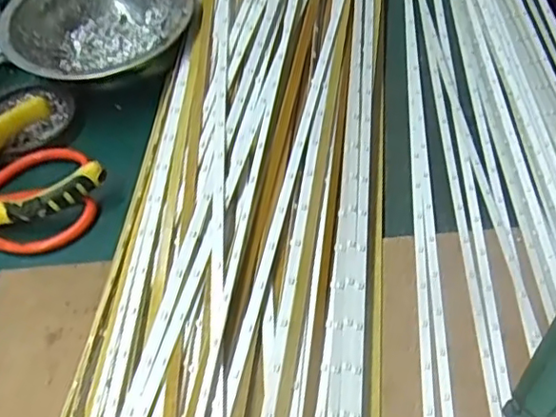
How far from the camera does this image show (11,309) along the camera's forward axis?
36.9cm

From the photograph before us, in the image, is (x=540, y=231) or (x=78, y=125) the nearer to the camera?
(x=540, y=231)

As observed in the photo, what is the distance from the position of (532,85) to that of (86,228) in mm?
303

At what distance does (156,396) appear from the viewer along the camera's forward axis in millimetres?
284

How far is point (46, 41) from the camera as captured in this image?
1.604ft

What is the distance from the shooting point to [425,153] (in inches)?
14.88

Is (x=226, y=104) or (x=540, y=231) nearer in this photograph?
(x=540, y=231)

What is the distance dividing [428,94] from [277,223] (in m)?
0.16

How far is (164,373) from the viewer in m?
0.29

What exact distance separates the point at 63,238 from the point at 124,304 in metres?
0.09

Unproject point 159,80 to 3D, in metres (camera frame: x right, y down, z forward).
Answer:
(-0.077, -0.086, 0.465)

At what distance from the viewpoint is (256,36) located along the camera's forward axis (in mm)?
420

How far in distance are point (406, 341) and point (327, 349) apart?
4.6 cm

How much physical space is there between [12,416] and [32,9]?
294 millimetres

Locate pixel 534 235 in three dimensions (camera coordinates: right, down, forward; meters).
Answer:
(0.152, 0.015, 0.324)

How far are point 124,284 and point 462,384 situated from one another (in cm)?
18.8

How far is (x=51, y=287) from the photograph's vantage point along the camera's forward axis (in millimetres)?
375

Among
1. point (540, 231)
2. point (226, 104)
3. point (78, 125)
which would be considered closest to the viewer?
point (540, 231)

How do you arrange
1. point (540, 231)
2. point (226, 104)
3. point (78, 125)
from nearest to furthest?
1. point (540, 231)
2. point (226, 104)
3. point (78, 125)

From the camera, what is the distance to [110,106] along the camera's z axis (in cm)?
45.9

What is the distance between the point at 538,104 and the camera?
1.227 ft

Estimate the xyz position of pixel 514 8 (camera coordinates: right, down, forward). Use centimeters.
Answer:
(17.1, -14.3, 41.8)
